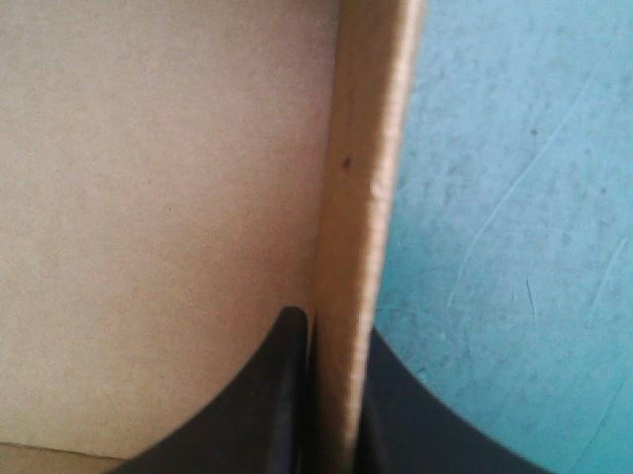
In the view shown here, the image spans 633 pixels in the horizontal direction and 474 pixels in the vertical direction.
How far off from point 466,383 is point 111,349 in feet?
0.409

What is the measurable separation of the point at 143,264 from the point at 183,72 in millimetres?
64

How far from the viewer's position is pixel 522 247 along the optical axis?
0.560ft

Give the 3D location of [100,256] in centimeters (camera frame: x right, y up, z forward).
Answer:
(-7.2, -1.4, 16.4)

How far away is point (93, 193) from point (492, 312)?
0.468 feet

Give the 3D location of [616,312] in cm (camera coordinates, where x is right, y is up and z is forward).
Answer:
(10.6, -3.5, 17.3)

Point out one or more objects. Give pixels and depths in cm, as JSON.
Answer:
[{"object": "teal-green cover", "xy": [514, 248], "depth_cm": 17.1}]

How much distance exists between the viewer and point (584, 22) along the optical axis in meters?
0.159

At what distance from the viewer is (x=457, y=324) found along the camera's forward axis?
175 millimetres

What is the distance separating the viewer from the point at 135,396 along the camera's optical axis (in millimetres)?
167

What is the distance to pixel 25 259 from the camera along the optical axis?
16.4 cm

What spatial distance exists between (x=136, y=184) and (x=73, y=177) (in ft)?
0.068

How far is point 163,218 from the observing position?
162 mm

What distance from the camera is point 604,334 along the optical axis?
17.4cm

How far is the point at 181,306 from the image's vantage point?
0.164 metres
